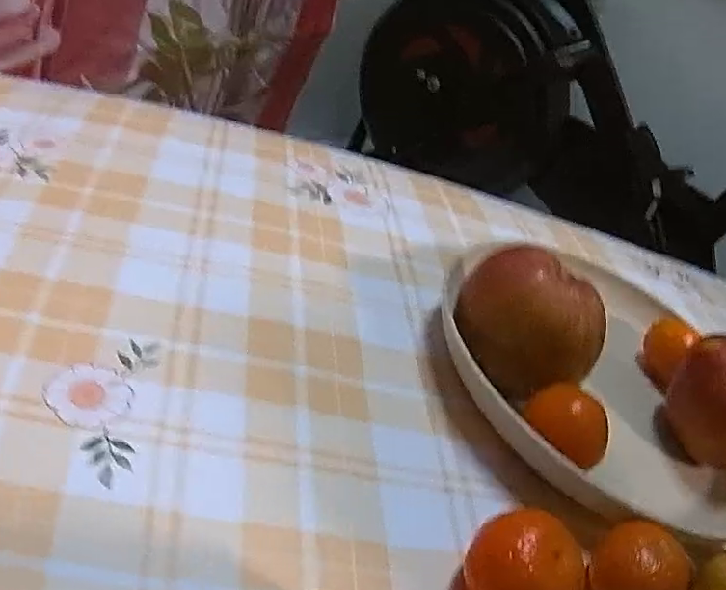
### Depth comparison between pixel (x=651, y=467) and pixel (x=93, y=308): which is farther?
pixel (x=651, y=467)

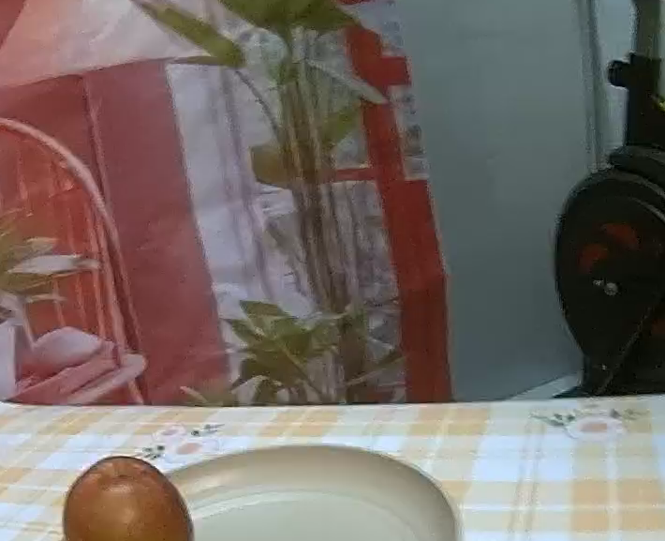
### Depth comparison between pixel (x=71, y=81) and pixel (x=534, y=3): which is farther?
pixel (x=534, y=3)

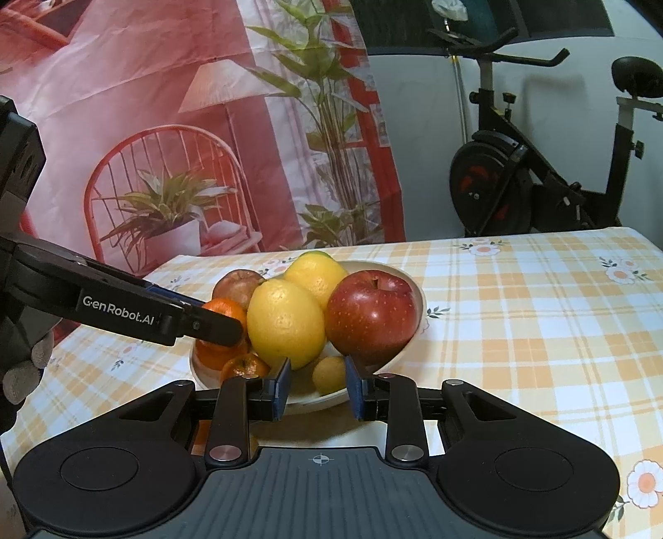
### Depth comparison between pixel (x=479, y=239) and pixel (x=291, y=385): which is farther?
pixel (x=479, y=239)

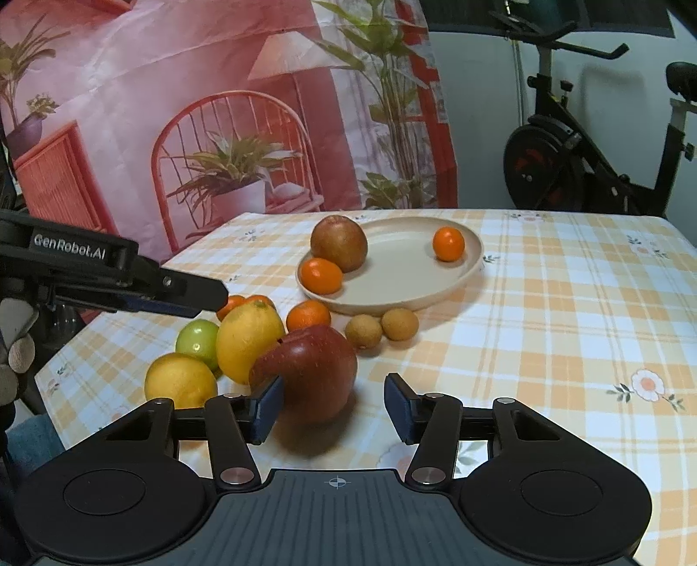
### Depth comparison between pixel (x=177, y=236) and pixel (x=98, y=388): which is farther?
pixel (x=177, y=236)

